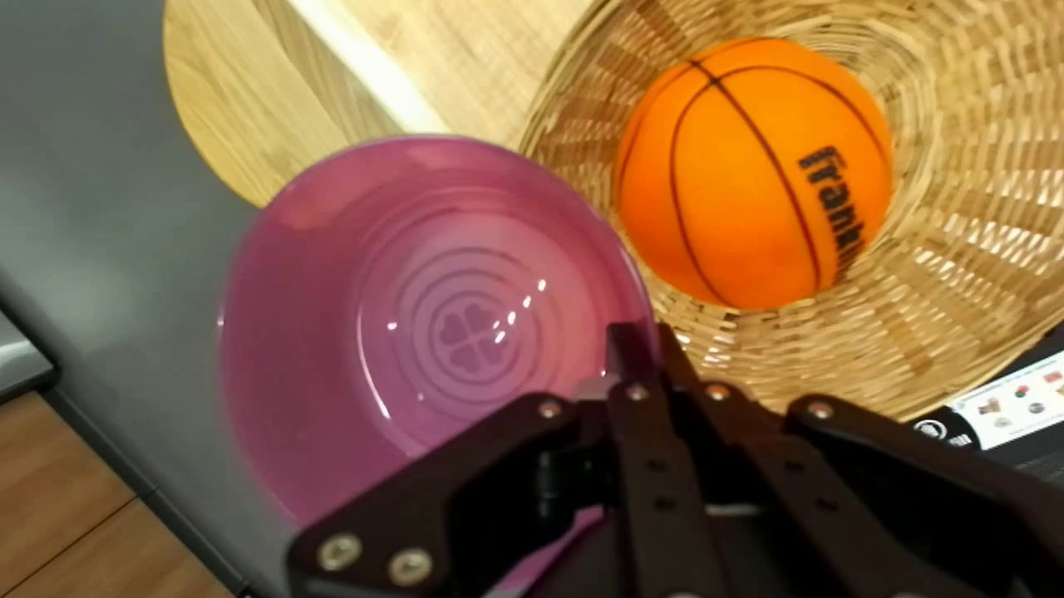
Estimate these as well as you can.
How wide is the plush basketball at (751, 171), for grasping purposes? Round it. 8cm
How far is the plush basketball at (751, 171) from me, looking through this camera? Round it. 17cm
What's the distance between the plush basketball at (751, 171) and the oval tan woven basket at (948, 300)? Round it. 10cm
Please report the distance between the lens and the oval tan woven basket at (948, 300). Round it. 22cm
